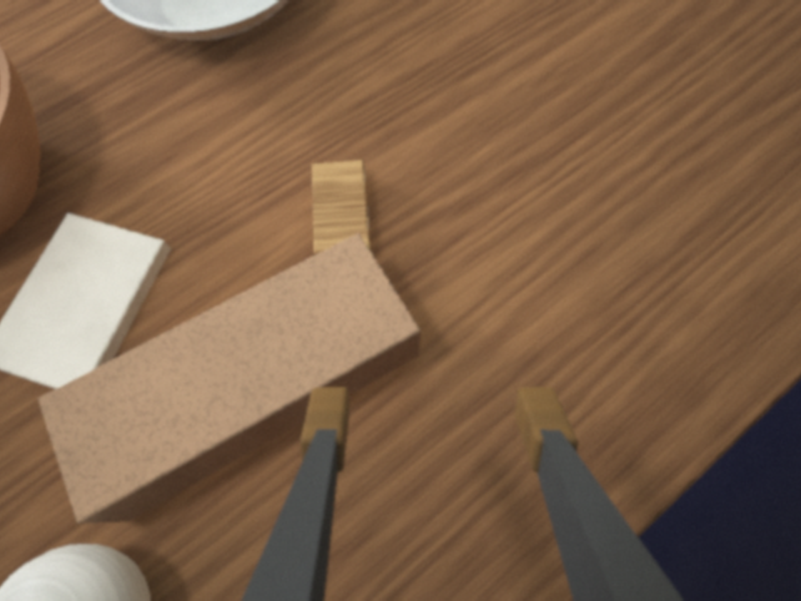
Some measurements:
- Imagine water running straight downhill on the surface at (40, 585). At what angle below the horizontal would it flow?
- About 37 degrees
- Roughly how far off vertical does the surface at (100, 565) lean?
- About 21 degrees
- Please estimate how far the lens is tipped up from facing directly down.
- About 22 degrees
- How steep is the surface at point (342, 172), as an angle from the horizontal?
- About 0 degrees
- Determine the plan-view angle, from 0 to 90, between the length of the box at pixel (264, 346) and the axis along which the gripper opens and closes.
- About 30 degrees
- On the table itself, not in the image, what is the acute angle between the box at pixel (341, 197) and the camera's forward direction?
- About 3 degrees
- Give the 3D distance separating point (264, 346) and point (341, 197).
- About 0.10m
